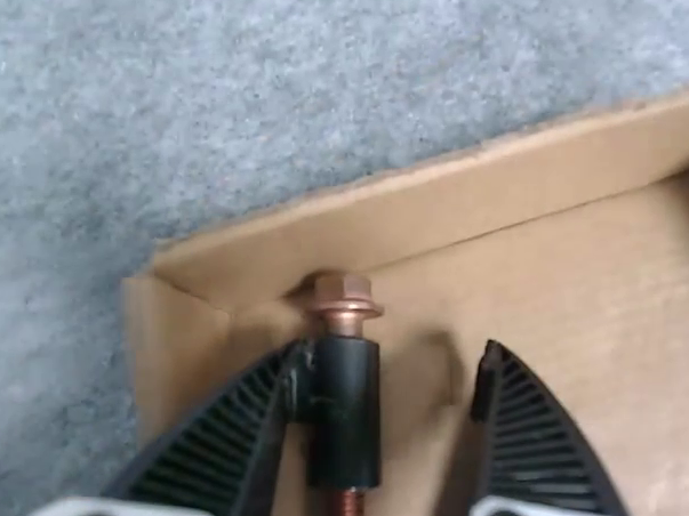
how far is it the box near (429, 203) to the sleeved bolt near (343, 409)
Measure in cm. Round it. ~5cm.
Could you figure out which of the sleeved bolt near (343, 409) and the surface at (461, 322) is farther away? The surface at (461, 322).
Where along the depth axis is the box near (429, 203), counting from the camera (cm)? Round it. ~12cm.
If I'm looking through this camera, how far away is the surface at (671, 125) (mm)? ~113mm.
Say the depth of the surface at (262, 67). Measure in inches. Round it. ~7in.
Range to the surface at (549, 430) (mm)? ~91mm.
